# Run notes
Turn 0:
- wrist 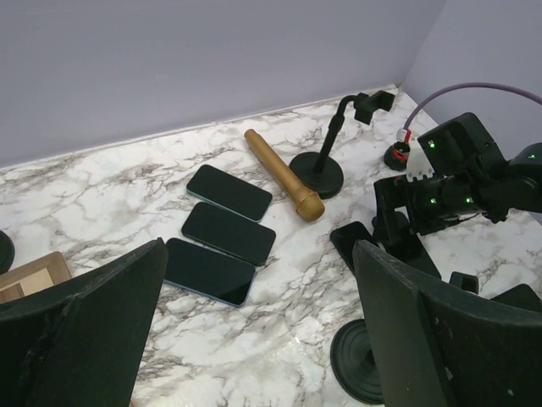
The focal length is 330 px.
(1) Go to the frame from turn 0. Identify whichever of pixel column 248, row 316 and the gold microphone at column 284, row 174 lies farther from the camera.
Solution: gold microphone at column 284, row 174
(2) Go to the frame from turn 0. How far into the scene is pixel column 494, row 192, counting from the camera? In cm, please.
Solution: 38.9
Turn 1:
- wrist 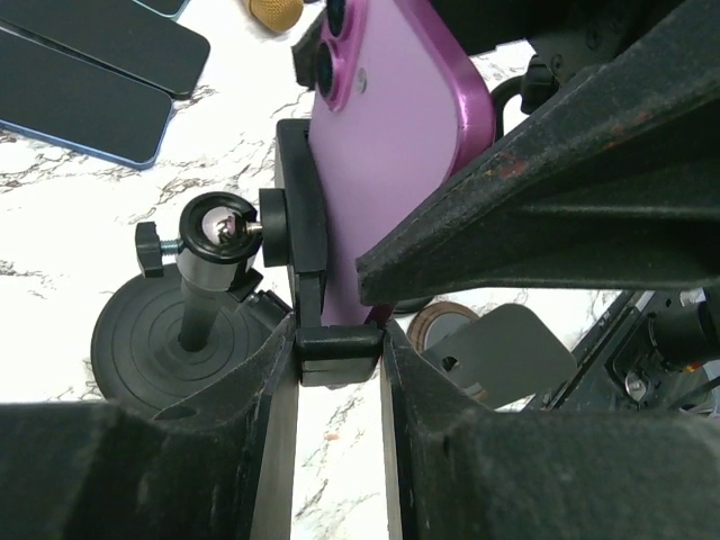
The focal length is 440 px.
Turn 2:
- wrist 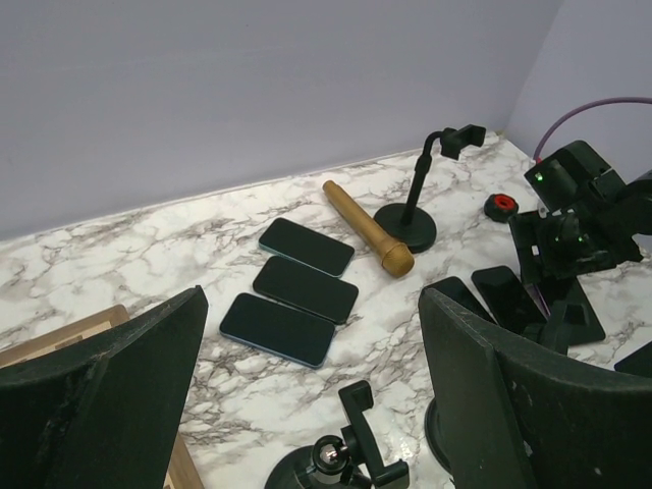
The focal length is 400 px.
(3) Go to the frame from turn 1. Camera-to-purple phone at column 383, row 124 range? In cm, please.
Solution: 9.8
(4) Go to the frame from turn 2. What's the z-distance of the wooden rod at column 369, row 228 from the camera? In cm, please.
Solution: 64.5
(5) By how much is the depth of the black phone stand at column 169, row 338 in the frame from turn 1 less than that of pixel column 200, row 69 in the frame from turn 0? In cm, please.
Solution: 32.6
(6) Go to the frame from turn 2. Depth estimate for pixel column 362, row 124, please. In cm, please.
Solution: 77.1
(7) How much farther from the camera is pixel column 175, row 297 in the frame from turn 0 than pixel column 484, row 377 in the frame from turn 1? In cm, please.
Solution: 16.1
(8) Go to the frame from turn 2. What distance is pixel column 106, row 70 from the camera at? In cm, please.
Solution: 52.1
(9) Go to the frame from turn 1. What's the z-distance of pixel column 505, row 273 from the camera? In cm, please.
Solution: 9.8
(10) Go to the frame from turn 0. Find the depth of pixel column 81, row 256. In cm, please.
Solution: 49.2
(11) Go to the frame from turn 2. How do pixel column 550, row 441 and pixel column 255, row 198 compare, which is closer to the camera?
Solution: pixel column 550, row 441
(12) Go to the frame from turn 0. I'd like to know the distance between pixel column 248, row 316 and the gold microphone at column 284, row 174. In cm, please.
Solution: 25.9
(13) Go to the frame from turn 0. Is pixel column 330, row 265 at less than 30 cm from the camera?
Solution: No.
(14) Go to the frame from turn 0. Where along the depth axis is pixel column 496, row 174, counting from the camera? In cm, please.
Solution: 39.4
